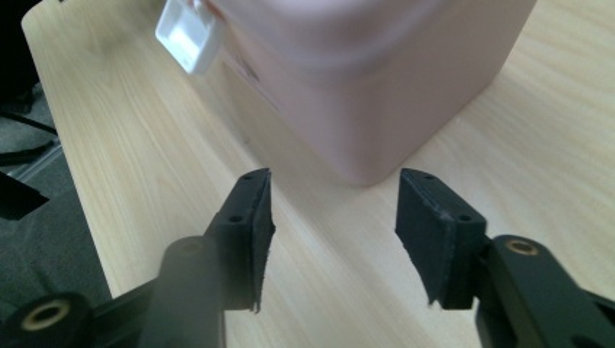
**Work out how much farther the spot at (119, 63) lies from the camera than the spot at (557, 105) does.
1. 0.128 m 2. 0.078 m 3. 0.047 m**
1. 0.128 m

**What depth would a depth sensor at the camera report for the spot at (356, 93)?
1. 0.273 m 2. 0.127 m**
2. 0.127 m

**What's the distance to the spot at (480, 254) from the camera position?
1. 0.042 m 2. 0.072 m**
2. 0.072 m

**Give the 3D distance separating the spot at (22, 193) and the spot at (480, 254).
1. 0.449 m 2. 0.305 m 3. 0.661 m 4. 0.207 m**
3. 0.661 m

